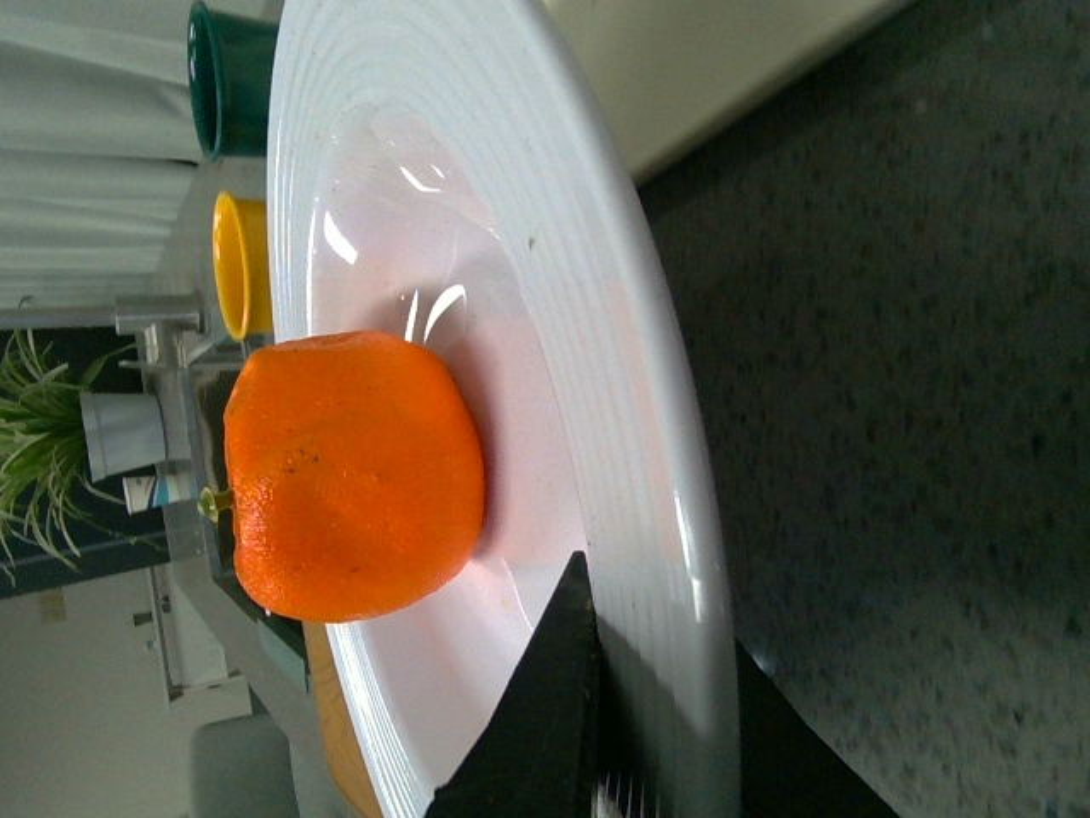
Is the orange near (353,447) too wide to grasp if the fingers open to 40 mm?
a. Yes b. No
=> a. Yes
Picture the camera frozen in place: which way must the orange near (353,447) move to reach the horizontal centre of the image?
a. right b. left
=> a. right
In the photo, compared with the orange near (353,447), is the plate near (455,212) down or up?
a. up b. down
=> a. up
